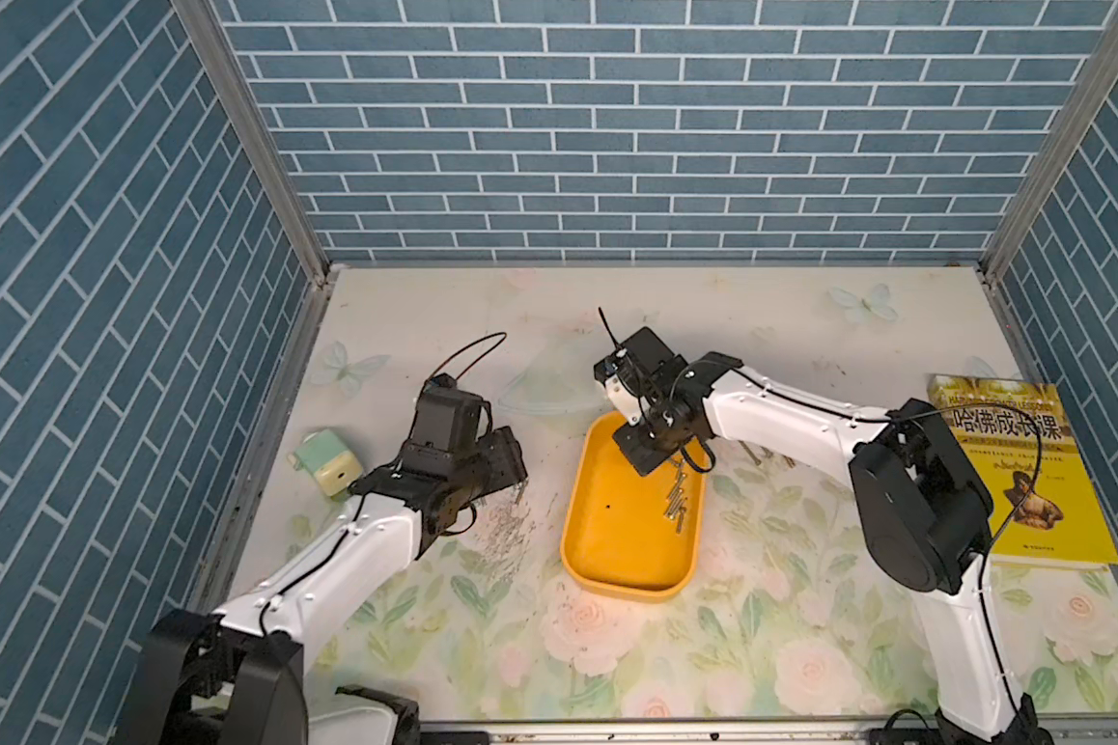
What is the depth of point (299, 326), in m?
1.20
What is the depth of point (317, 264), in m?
1.24
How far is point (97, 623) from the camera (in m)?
0.75
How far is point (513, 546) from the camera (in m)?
0.91
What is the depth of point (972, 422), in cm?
99.7
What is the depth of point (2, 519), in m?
0.63
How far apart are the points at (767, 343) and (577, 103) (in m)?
0.46
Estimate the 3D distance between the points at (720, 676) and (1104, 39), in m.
0.96
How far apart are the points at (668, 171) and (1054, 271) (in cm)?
62.7
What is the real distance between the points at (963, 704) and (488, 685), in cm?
49.8
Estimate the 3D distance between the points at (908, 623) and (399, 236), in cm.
97.0
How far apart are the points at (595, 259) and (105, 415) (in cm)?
74.7
